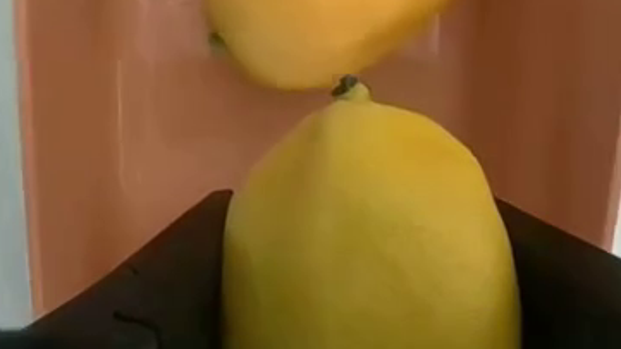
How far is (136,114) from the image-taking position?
188mm

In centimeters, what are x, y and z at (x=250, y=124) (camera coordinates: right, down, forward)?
(-2.1, -1.7, 19.1)

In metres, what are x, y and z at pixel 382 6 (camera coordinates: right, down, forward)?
(0.018, -0.042, 0.137)

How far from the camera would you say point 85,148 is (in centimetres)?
17.3

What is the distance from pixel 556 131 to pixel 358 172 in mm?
86

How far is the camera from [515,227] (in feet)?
0.307

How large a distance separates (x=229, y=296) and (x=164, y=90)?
11.9cm

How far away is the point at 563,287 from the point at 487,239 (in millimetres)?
11

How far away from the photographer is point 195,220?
9.3cm

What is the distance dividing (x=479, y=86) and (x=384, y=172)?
11.4 centimetres

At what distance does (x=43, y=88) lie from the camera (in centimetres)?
14.4

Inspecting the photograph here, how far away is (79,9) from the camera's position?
15.9cm

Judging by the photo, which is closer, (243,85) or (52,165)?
(52,165)

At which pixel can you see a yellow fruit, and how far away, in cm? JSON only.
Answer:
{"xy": [368, 263], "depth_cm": 7.4}

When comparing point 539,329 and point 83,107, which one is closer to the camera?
point 539,329

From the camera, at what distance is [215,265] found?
8.5 cm

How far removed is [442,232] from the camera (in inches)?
3.00

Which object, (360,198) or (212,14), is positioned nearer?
(360,198)
